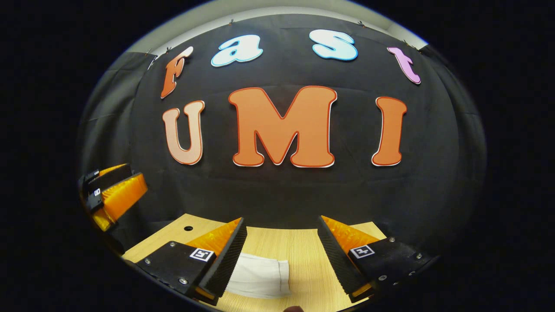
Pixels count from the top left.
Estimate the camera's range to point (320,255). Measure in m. 0.396 metres
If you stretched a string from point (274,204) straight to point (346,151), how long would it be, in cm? 36.1 centimetres
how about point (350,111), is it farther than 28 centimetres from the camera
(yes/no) yes
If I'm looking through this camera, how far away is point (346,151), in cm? 44.4 centimetres
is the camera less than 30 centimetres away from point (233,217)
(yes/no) no
